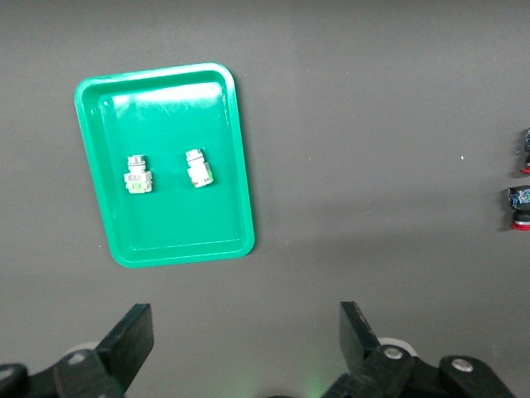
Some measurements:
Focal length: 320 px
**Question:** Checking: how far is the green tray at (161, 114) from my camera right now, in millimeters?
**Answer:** Depth: 548 mm.

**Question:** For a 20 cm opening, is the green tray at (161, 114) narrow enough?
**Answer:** No.

